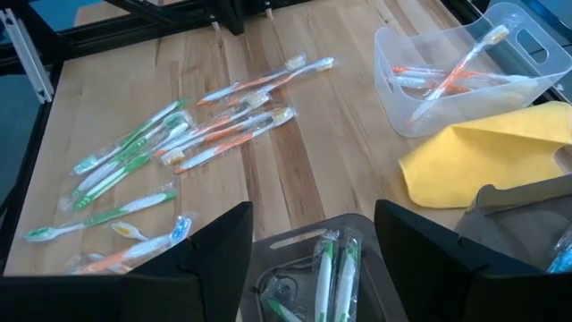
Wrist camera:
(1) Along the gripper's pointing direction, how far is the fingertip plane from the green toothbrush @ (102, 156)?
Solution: 30 centimeters.
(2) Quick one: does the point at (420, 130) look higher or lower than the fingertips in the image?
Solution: Higher.
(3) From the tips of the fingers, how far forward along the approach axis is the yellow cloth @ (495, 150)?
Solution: 23 centimeters.
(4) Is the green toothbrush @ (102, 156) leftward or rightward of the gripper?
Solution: Left.
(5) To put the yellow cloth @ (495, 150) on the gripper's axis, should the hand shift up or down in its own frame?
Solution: Down.
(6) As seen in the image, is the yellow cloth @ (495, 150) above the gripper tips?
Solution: Yes.
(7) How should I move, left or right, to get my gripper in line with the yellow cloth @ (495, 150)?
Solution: Right.
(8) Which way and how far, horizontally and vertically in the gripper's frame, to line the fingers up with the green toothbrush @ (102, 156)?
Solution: Left 29 centimeters, then down 9 centimeters.
